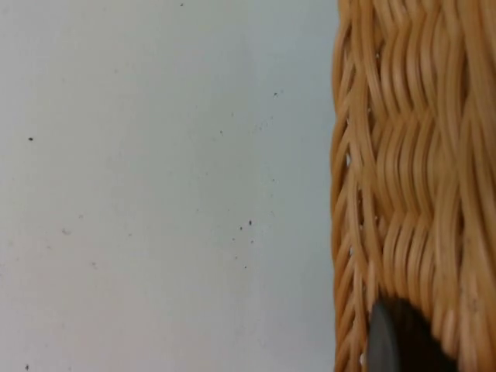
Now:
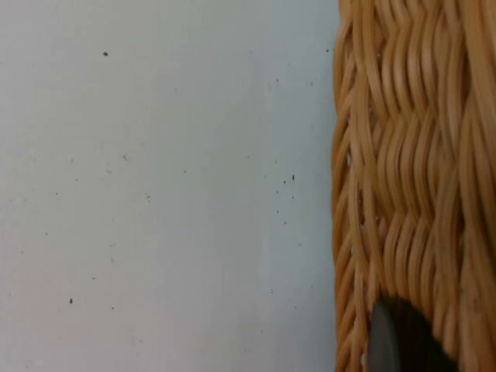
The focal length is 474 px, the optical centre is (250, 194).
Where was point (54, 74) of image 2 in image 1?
out of view
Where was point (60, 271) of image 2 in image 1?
[17, 338]
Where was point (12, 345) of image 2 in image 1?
out of view
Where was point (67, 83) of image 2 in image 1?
[10, 163]
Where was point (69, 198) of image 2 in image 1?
[20, 270]
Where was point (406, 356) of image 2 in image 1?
on the gripper
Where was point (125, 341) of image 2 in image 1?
out of view
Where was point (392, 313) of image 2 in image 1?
on the gripper
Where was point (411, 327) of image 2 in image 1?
on the gripper
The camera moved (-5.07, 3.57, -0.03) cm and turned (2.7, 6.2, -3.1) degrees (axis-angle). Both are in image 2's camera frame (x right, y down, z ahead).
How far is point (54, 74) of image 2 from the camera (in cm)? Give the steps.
Match in image 1: out of view, so can't triangulate
Depth ≈ 19.4 cm
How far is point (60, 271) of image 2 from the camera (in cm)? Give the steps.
Match in image 1: (17, 338)
Lens distortion: small
Corrected for the turn = (17, 338) rotated by (-2.7, -6.2, 3.1) degrees = (-64, 358)
Parallax in x = -64 - 60 = -124 px
Pixels from centre = -64 - 250 = -314 px
Depth = (focal length · move right - pixels from centre · move ahead) / parallax = (474 · (-5.07) - (-314) · (-0.03)) / (-124) = (-2403.18 - 9.42) / (-124) = -2412.6 / (-124) = 19.5 cm
